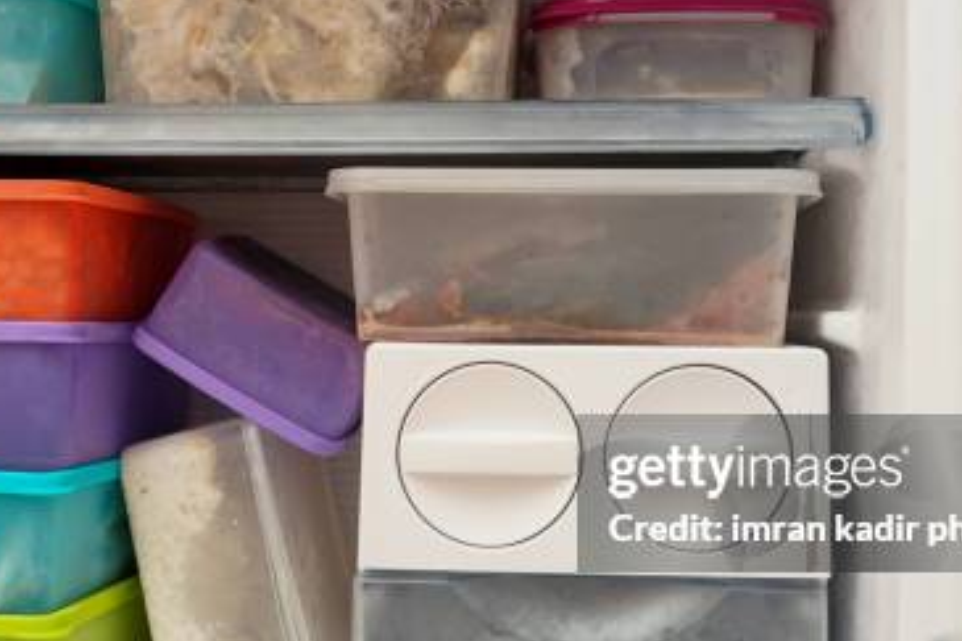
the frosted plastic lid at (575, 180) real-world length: 215 mm.
